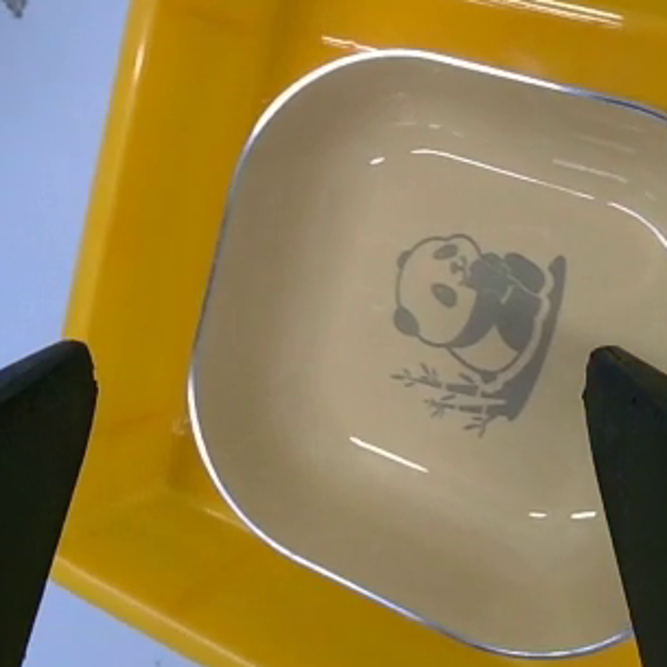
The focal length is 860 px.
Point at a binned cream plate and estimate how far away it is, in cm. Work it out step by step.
Pixel: (449, 226)
Endpoints: (374, 597), (576, 91)
Size in the image = sqrt((576 - 374)^2 + (597 - 91)^2) = 545 px
Physical size ≈ 14.4 cm
Distance = focal length * physical size / size in the image = 860 * 14.4 / 545 = 22.7 cm
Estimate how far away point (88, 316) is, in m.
0.279
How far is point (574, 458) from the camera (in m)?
0.240
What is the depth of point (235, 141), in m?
0.314
